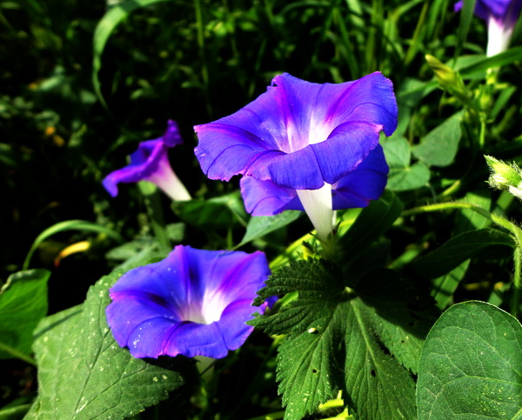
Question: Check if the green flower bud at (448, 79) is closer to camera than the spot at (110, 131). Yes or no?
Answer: yes

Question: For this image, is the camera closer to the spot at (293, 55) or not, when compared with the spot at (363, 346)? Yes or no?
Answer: no

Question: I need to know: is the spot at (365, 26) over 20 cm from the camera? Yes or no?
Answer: yes

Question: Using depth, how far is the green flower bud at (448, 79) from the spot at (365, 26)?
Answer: approximately 9.5 cm

